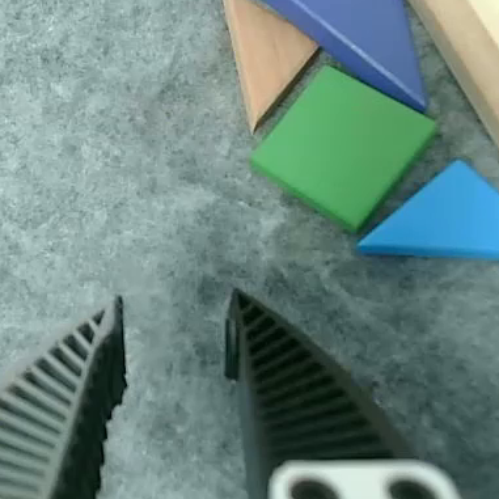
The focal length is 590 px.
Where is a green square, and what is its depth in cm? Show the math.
Position in the image: (343, 144)
Edges: (288, 107), (399, 181)
Apparent size = √((399 - 288)² + (181 - 107)²) = 133 px
Real size ≈ 3.3 cm
Depth = focal length × real size / apparent size = 590 × 3.3 / 133 = 14.6 cm
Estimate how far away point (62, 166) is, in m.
0.174
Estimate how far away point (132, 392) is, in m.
0.154
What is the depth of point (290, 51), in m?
0.164
